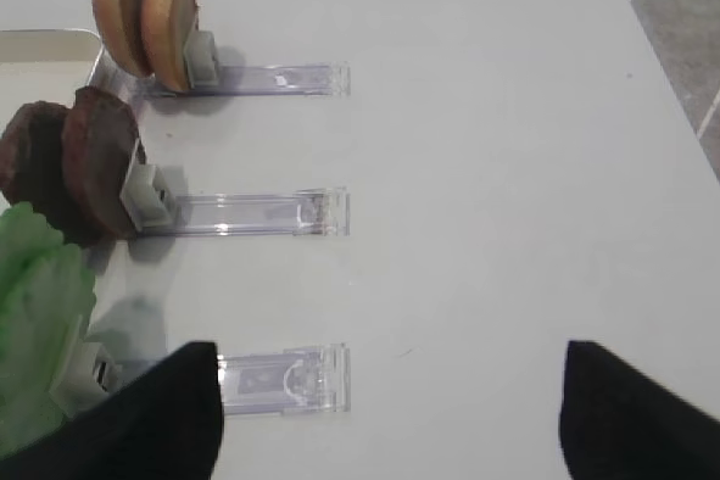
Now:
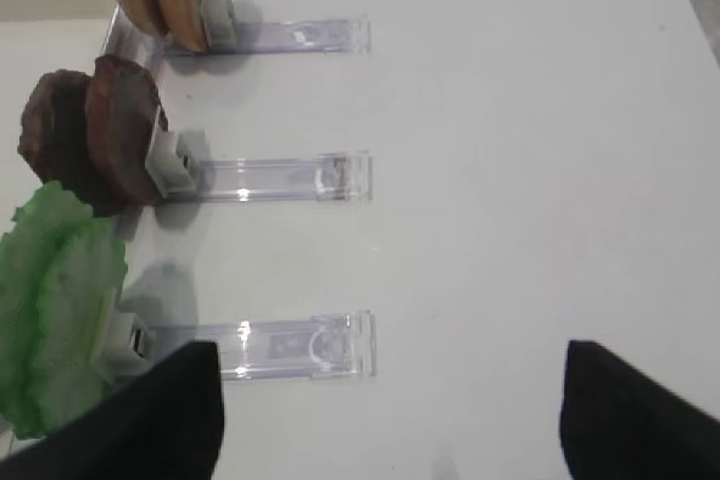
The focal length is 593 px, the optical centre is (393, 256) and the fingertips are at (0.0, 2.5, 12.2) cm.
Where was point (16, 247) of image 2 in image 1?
out of view
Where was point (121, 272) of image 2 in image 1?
[89, 302]
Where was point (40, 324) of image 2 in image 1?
[1, 344]
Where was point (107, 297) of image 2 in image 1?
[73, 325]
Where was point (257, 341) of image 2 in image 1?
[228, 376]
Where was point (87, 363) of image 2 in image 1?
[46, 391]
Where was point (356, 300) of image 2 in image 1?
[332, 331]
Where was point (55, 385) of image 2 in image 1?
[11, 411]
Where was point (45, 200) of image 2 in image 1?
[14, 220]
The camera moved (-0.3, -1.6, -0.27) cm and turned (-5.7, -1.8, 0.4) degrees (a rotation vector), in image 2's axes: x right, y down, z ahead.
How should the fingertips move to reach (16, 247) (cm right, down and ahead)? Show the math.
Match in image 1: out of view, so can't triangulate
Estimated depth: about 24.8 cm
Right of the camera: about -15.6 cm
Down from the camera: about -0.4 cm
Offset = (right, down, depth) - fingertips = (-15.6, -0.4, 24.8) - (0.0, 2.5, 12.2) = (-15.6, -2.9, 12.6) cm
Between the fingers? no
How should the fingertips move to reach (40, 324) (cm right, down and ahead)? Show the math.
Match in image 1: (1, 344)
Lens distortion: small
Corrected for the turn = (1, 344) rotated by (5.7, 1.8, -0.4) degrees = (31, 286)
Disparity in y = 286 - 324 = -38 px
Pixels from centre = 286 - 256 = 30 px
Depth = (focal length * move down - pixels from centre * move ahead) / disparity = (593 * (-1.6) - 30 * (-0.27)) / (-38) = (-948.8 - (-8.1)) / (-38) = -940.7 / (-38) = 24.8 cm
Right of the camera: about -14.6 cm
Down from the camera: about 2.8 cm
Offset = (right, down, depth) - fingertips = (-14.6, 2.8, 24.8) - (0.0, 2.5, 12.2) = (-14.6, 0.3, 12.6) cm
Between the fingers? no
